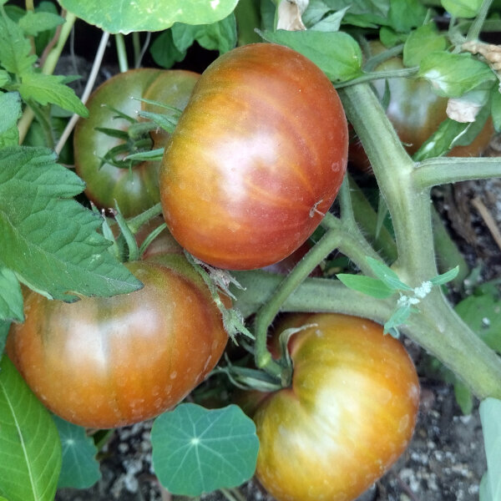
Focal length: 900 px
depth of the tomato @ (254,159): 33 centimetres.
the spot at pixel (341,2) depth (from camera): 41 centimetres.
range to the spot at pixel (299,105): 33 centimetres.
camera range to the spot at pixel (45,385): 36 centimetres.
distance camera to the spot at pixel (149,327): 35 centimetres.
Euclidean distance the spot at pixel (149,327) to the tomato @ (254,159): 8 centimetres.
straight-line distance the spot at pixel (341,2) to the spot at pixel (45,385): 22 centimetres.
